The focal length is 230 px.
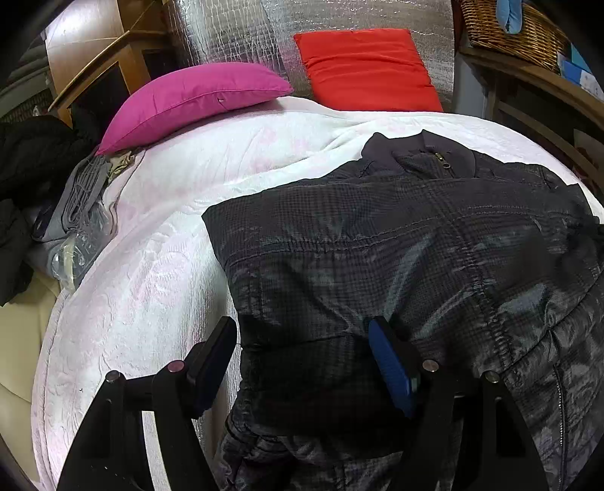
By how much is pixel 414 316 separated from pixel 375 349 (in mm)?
33

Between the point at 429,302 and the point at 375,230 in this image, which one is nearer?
the point at 429,302

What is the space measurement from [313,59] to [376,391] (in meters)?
0.785

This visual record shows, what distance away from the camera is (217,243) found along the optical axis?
0.173 metres

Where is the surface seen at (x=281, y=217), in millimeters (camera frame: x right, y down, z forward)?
(-14, -29, 163)

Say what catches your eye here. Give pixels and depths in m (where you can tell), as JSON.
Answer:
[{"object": "red cushion", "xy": [362, 68], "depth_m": 0.485}, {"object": "silver foil panel", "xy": [234, 34]}, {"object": "wicker basket", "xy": [484, 28]}, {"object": "dark ribbed cuff", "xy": [302, 377], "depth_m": 0.106}, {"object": "large dark checked jacket", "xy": [396, 241], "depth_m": 0.136}, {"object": "white bedspread", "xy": [150, 272], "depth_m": 0.240}]

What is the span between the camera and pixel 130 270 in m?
0.254

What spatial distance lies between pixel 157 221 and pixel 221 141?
0.174m

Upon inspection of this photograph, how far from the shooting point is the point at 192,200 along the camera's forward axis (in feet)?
1.139

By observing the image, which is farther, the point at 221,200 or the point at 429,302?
the point at 221,200

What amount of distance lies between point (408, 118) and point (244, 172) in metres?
0.381

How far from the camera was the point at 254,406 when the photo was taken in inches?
3.64

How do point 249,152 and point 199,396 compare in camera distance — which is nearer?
point 199,396

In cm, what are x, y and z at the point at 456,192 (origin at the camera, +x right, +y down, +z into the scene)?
(12.5, -5.3, 14.9)

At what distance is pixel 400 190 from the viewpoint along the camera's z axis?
164mm

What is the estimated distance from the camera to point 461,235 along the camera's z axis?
12.3 centimetres

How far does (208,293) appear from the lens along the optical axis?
199 mm

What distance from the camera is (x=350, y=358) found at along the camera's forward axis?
110 mm
